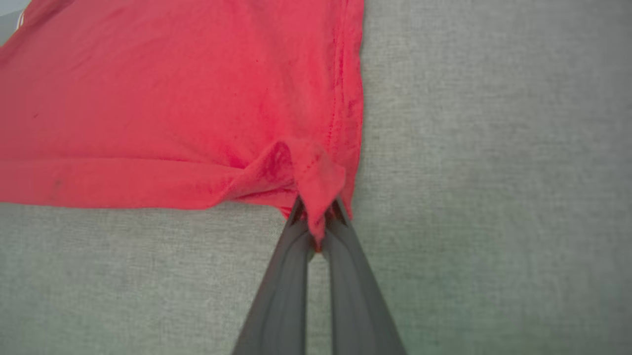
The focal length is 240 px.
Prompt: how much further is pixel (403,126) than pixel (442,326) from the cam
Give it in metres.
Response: It's 0.028 m farther away.

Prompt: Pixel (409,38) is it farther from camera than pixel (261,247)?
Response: Yep.

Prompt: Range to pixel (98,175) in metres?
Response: Roughly 0.139 m from the viewpoint.

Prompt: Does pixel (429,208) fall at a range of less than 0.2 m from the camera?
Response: Yep.

